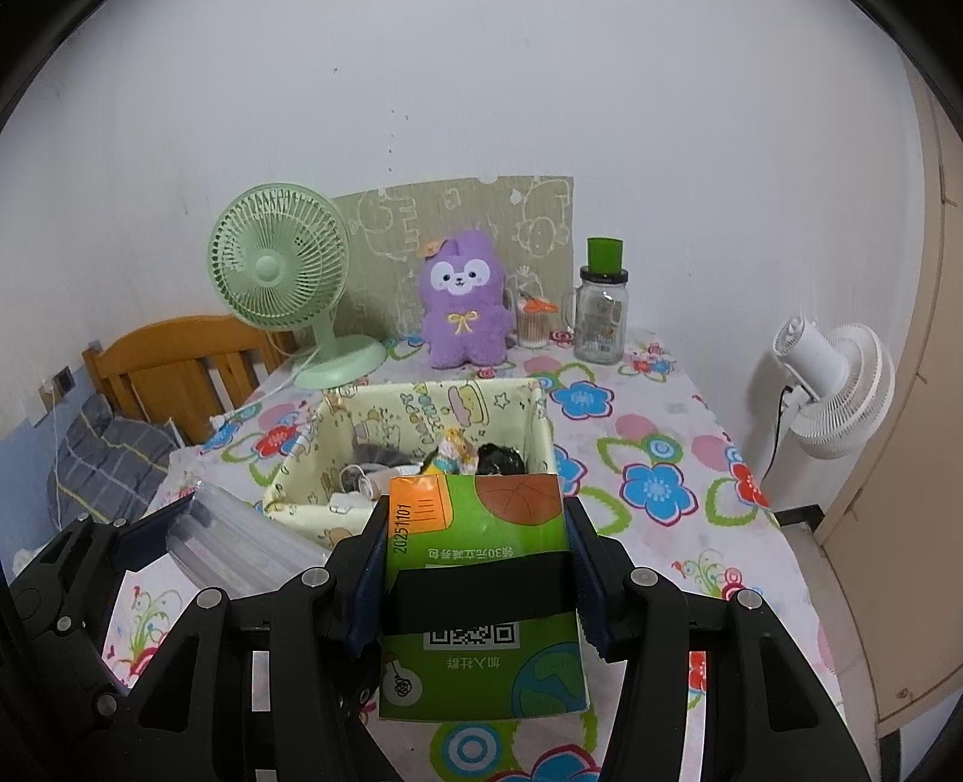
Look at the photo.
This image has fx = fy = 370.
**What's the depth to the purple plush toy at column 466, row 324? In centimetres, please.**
52.7 centimetres

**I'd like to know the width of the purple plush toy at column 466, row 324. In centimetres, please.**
12.1 centimetres

